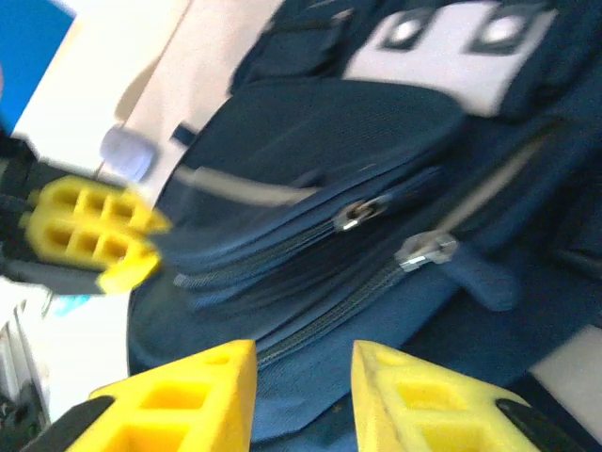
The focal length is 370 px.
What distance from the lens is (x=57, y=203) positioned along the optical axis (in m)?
0.17

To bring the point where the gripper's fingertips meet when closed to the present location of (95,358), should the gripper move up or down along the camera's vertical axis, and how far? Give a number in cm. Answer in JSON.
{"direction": "down", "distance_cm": 12.8}

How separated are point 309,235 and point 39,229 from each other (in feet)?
0.39

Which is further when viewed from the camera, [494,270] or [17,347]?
[17,347]

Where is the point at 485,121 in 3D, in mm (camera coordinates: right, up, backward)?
(82, 46, -162)

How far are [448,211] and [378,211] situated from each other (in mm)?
24

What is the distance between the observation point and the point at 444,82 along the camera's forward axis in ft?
0.60

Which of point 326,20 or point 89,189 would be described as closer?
point 89,189

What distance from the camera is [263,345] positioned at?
133mm

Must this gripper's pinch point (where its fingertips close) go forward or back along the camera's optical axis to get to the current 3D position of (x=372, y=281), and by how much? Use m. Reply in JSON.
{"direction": "forward", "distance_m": 0.035}

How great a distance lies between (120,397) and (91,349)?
1.551ft

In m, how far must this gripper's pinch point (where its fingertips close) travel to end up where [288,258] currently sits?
0.05

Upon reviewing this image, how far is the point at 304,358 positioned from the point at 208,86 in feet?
1.52

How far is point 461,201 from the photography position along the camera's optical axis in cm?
13.2

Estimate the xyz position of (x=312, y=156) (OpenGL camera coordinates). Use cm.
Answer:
(0.7, 3.7, -19.9)

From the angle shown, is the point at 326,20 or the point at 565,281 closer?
the point at 565,281

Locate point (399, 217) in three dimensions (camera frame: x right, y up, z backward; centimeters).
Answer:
(3.8, 0.3, -14.0)

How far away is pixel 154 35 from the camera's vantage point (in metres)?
0.68

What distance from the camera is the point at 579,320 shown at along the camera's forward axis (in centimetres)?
12.9

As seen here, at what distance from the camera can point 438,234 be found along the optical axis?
12.5 cm

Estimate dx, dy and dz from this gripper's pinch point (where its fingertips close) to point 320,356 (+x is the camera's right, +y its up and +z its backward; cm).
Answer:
(0.7, -1.5, -4.5)

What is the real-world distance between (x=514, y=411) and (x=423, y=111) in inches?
5.36

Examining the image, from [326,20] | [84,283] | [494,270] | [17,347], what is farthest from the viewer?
[17,347]

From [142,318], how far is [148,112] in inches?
20.95

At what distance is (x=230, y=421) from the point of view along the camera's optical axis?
2.57 inches

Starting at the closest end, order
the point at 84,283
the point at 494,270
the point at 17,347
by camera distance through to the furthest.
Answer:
1. the point at 494,270
2. the point at 84,283
3. the point at 17,347

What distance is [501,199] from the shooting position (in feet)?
0.42
